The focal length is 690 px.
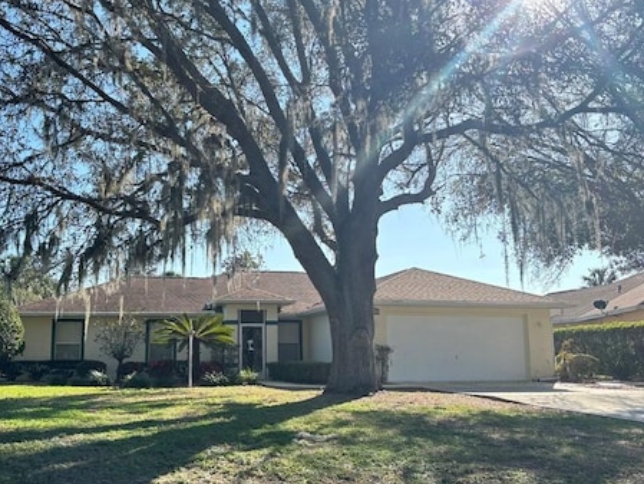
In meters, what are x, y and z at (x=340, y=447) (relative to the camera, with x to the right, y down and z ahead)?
(0.18, 2.04, 6.79)

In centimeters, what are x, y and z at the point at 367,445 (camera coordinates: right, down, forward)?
(46, 206, 692)

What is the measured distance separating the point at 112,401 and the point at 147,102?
5287 millimetres

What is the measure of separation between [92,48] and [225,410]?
6.29 meters

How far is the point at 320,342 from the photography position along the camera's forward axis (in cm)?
2274

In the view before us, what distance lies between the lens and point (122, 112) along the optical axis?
39.6 ft

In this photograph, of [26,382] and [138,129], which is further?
[26,382]

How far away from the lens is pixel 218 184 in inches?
446

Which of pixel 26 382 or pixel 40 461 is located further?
pixel 26 382

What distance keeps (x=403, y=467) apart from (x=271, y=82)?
8.95 metres

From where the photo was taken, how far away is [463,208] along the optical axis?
15.8 m

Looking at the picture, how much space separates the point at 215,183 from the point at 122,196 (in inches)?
82.2

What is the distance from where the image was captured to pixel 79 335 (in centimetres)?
2357

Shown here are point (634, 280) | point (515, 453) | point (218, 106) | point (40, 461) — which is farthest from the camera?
point (634, 280)

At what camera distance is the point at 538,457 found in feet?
22.3

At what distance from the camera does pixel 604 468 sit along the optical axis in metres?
6.49

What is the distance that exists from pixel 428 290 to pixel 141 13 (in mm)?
13260

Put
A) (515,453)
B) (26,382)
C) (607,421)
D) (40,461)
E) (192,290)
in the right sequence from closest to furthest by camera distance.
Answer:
(40,461)
(515,453)
(607,421)
(26,382)
(192,290)

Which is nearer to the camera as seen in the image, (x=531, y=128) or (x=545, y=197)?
(x=531, y=128)

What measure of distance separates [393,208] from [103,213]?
17.7 feet

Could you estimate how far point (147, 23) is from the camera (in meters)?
11.2

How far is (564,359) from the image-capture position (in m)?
23.4

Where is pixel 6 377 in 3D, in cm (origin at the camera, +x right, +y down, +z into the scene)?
(-1014, 433, 2124)
